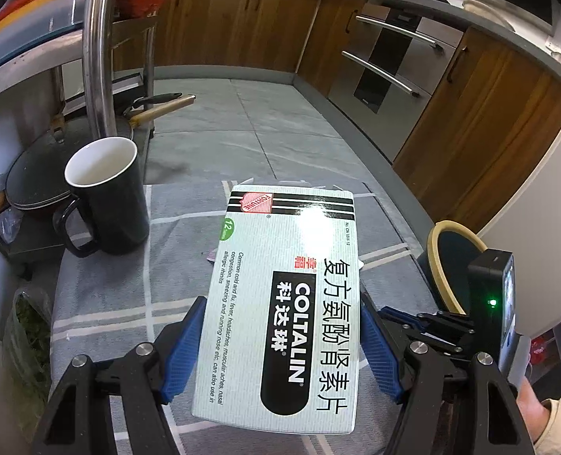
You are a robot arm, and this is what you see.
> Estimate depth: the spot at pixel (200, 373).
3.7 inches
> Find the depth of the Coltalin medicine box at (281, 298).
4.5 inches
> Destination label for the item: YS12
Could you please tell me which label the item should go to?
The item should go to the label YS12.
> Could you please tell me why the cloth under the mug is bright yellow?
The cloth is actually grey with pale stripes, rather than bright yellow.
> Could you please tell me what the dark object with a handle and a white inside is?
It is a mug.
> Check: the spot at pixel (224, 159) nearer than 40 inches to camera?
Yes
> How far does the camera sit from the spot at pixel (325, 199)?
5.8 inches
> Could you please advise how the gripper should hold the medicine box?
Please grip it gently by its two long sides so that the box isn't crushed.
